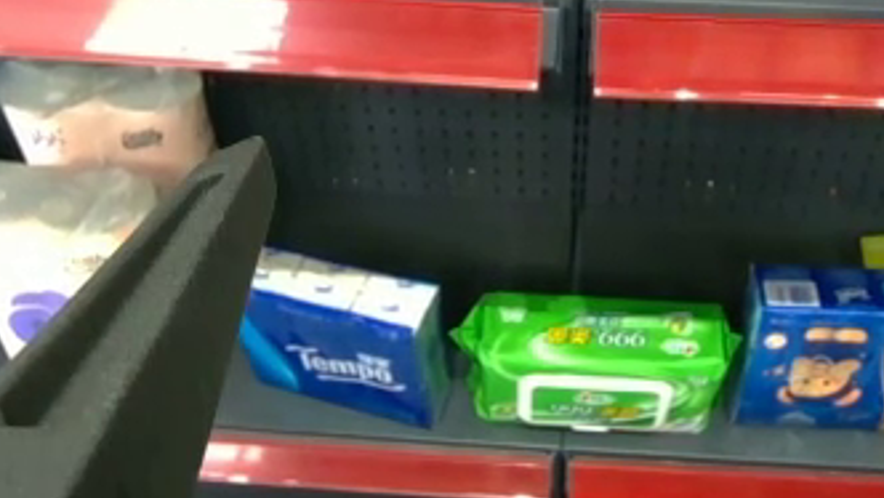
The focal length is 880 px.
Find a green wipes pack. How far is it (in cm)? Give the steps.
Pixel: (592, 363)
Endpoints: (473, 356), (726, 372)
Size in pixels = sqrt((726 - 473)^2 + (372 - 356)^2) = 254 px
Actual size ≈ 18.0 cm
Depth = focal length * actual size / size in pixels = 880 * 18.0 / 254 = 62.4 cm
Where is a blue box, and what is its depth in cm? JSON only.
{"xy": [858, 339], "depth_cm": 62.6}
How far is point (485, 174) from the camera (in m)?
0.800
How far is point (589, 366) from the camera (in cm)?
62.4
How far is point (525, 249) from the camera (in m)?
0.813
